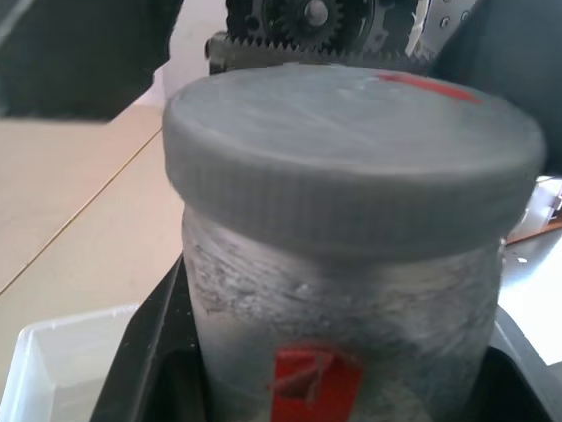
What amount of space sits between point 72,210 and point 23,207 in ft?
0.179

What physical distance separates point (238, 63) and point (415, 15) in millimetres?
44

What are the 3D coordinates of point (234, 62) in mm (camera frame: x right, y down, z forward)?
(-12, -39, 102)

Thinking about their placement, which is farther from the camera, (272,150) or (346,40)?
(346,40)

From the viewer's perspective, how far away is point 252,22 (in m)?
0.100

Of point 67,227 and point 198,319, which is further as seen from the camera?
point 67,227

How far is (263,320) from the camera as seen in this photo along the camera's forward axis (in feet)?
0.193

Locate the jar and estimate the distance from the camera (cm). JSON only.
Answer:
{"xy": [342, 333], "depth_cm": 5.9}

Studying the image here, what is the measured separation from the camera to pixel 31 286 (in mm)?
308

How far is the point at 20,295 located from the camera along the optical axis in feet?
0.981

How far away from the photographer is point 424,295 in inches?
2.33

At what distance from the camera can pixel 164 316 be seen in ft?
0.212

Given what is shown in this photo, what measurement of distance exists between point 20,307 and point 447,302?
32.5cm

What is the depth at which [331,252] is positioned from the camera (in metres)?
0.054

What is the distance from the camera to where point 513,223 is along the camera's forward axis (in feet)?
0.187

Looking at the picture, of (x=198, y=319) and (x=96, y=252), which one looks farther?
(x=96, y=252)

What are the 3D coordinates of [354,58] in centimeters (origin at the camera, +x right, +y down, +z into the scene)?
(1.8, -3.8, 9.9)
